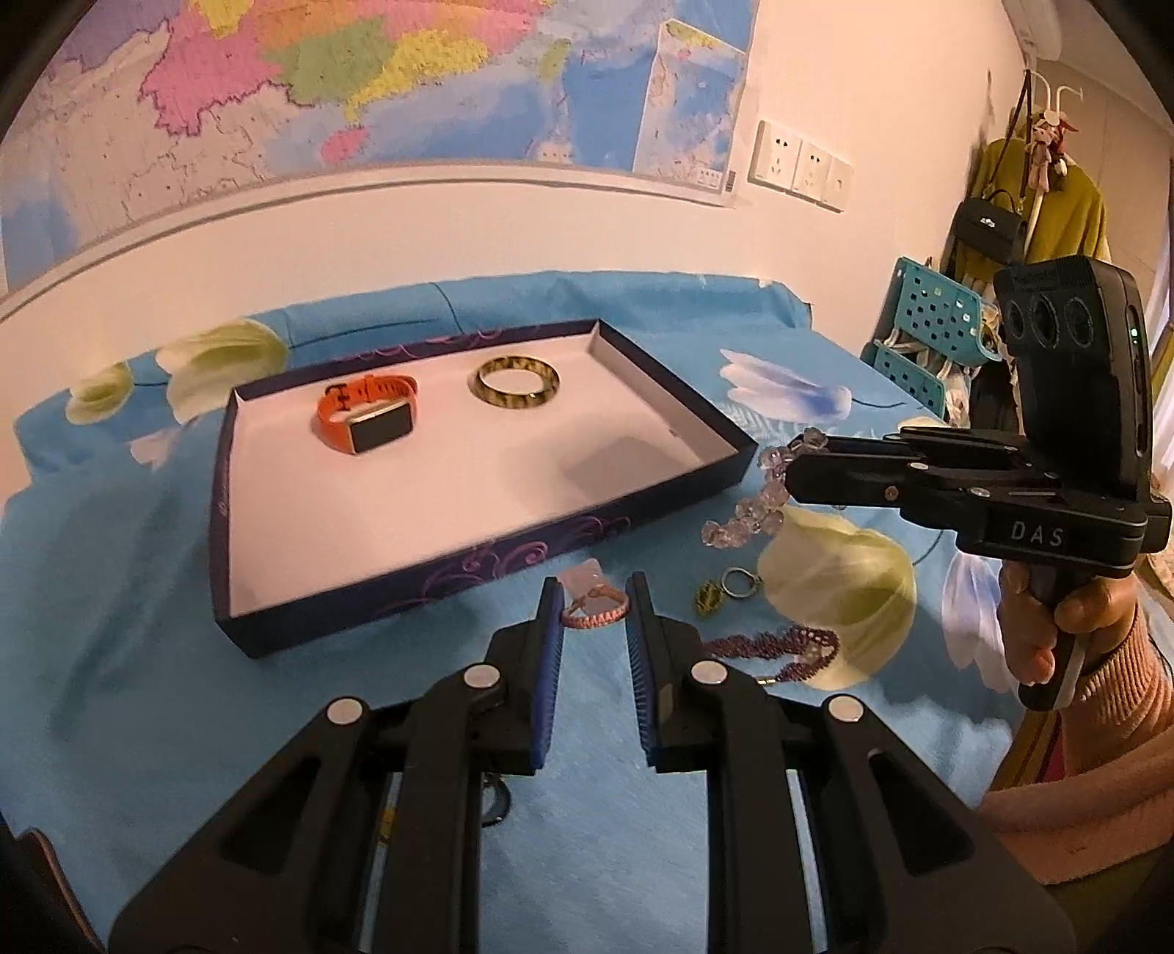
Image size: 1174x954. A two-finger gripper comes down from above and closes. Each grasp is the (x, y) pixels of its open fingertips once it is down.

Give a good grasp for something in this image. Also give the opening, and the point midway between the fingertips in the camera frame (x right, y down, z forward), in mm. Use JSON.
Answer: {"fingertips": [[798, 665], [846, 627]], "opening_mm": 43, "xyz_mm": [116, 86, 192]}

